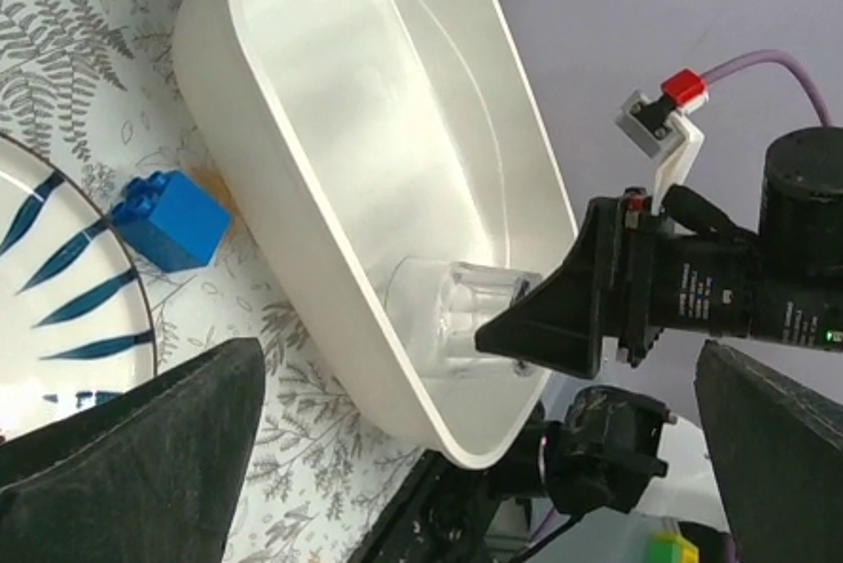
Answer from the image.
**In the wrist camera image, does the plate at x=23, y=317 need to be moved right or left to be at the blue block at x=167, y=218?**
Right.

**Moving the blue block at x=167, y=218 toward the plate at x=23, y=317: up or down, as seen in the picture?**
Down.

